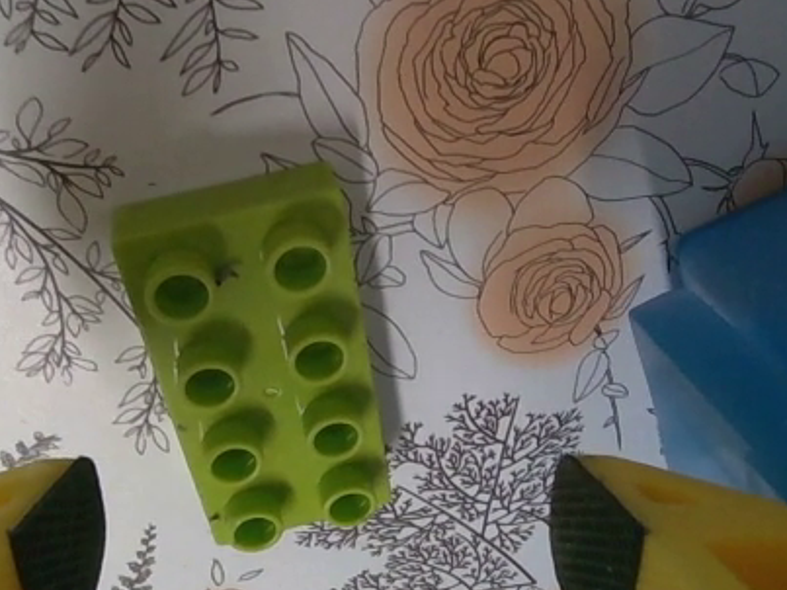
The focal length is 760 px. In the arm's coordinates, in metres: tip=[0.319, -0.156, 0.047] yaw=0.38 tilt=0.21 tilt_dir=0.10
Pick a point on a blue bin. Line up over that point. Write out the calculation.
Blue bin: pixel (784, 350)
Going straight down, the gripper lands at: (293, 377)
Error right in the image: about 0.061 m
Error up in the image: about 0.011 m
Image right, in the arm's axes = (cos(yaw), sin(yaw)) = (cos(0.38), sin(0.38)) = (0.929, 0.371)
Image up, in the arm's axes = (-sin(yaw), cos(yaw)) = (-0.371, 0.929)
Move = error right * image right + error up * image up = 0.061 * (0.929, 0.371) + 0.011 * (-0.371, 0.929) = (0.053, 0.033) m
Target = tip + move = (0.319, -0.156) + (0.053, 0.033) = (0.372, -0.123) m
Length of the move = sqrt(0.053^2 + 0.033^2) = 0.062 m
Lined up already (within 0.02 m)? 0.062 >= 0.02, so no
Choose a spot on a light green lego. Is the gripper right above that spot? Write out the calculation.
Light green lego: pixel (237, 270)
Going straight down, the gripper lands at: (293, 377)
Error right in the image: about -0.007 m
Error up in the image: about 0.018 m
Image right, in the arm's axes = (cos(yaw), sin(yaw)) = (cos(0.38), sin(0.38)) = (0.929, 0.371)
Image up, in the arm's axes = (-sin(yaw), cos(yaw)) = (-0.371, 0.929)
Move = error right * image right + error up * image up = -0.007 * (0.929, 0.371) + 0.018 * (-0.371, 0.929) = (-0.013, 0.014) m
Target = tip + move = (0.319, -0.156) + (-0.013, 0.014) = (0.306, -0.142) m
Length of the move = sqrt((-0.013)^2 + 0.014^2) = 0.019 m
Lined up (within 0.02 m)? 0.019 < 0.02, so yes
